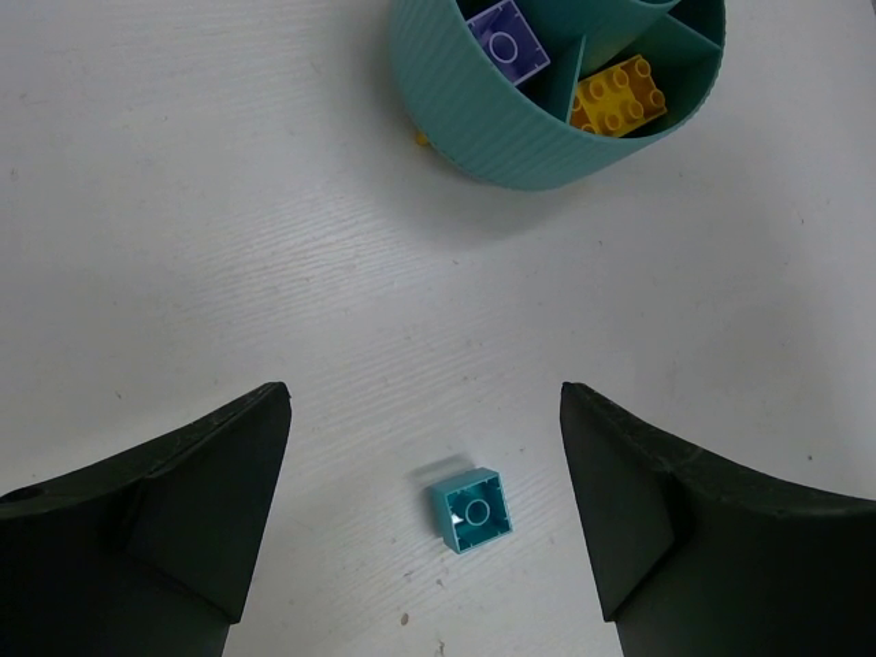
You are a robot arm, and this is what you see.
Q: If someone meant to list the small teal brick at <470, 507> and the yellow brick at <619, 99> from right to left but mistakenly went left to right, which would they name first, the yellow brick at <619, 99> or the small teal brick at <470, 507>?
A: the small teal brick
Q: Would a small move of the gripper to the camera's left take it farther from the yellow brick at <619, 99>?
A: yes
